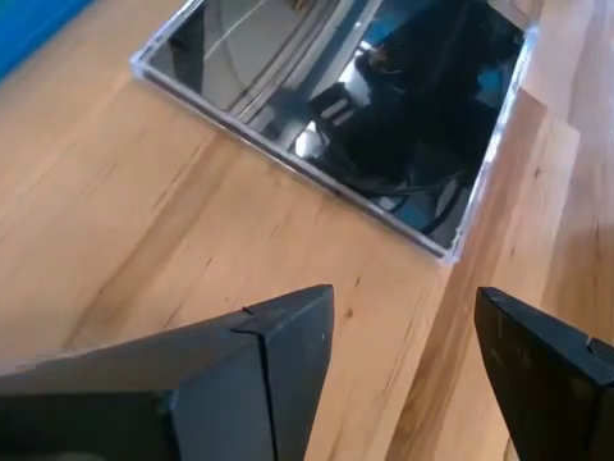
Is the blue case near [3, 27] leftward or rightward of the gripper?
=> Left.
Using the camera on my hand, how far up or down is the blue case from where I point? (in centimetres)
=> 6.9 cm up.
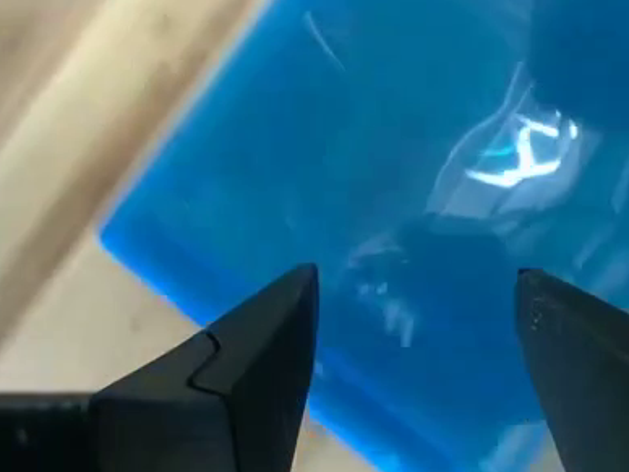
Is the blue case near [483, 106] leftward or rightward of the gripper?
=> Right.
Using the camera on my hand, how far up or down is the blue case from where I point? (in centimetres)
=> 2.8 cm up.
